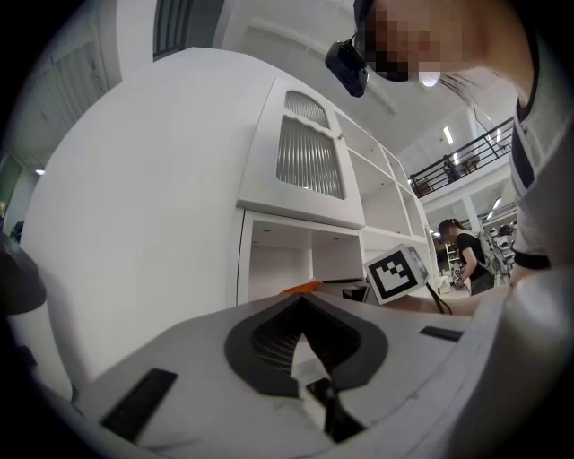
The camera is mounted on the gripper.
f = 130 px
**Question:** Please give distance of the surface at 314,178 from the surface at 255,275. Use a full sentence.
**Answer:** From the surface at 314,178 to the surface at 255,275 it is 31.9 cm.

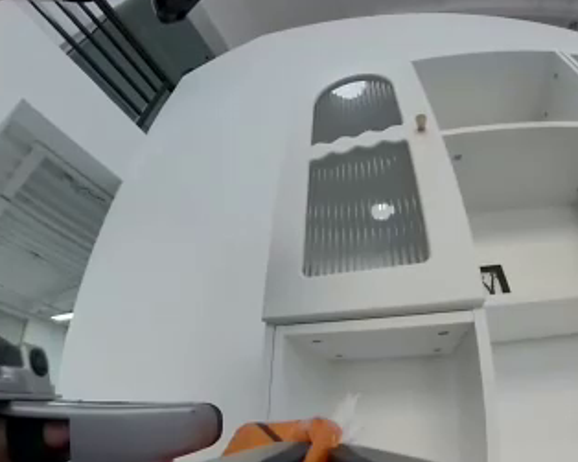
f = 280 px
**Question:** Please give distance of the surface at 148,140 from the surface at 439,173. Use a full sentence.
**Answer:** From the surface at 148,140 to the surface at 439,173 it is 206.9 cm.

